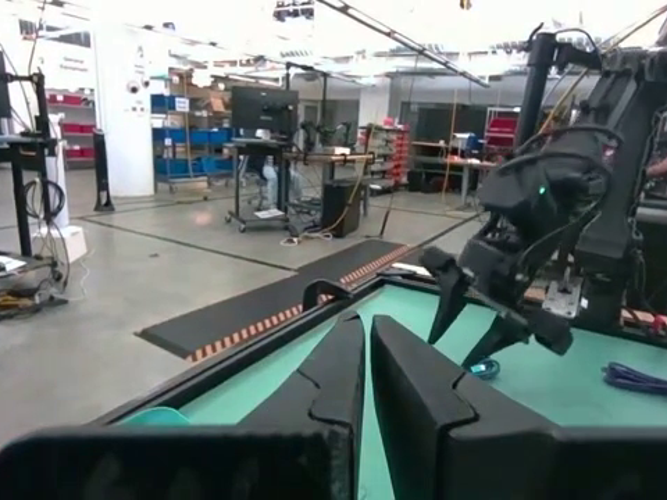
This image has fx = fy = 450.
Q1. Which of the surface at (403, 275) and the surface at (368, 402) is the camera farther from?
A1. The farther one is the surface at (403, 275).

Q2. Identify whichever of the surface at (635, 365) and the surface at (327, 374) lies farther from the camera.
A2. The surface at (635, 365).

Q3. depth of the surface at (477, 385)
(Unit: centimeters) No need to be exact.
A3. Its depth is about 7cm.

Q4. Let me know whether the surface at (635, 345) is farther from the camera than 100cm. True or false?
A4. false

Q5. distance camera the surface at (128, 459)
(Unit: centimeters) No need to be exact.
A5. Roughly 3cm from the viewpoint.

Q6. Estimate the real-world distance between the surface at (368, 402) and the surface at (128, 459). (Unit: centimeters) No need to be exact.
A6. 7cm

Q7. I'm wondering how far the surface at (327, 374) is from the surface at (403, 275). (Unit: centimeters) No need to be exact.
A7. ~92cm

